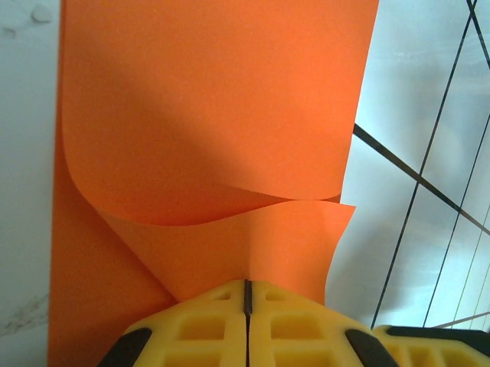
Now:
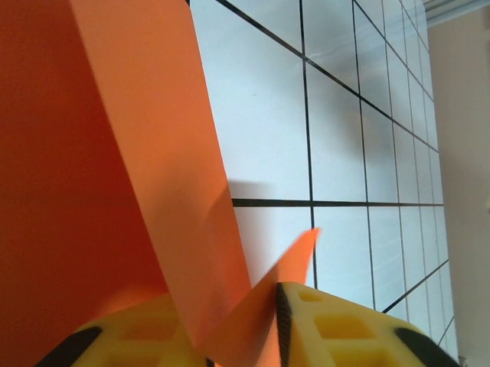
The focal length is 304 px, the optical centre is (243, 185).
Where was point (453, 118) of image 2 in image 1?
out of view
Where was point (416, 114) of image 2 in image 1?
out of view
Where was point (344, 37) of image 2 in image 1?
out of view
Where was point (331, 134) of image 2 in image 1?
[461, 115]
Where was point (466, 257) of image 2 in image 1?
out of view
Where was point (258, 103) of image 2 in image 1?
[417, 37]
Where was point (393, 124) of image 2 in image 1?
out of view
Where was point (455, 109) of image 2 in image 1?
out of view
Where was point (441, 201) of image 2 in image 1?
out of view
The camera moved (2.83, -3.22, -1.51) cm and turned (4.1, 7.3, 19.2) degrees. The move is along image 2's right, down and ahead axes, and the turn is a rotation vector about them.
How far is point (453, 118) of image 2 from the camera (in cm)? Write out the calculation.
In image 1: out of view, so can't triangulate
Estimated depth ≈ 61.2 cm
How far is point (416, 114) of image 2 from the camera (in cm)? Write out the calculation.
In image 1: out of view, so can't triangulate
Estimated depth ≈ 45.4 cm
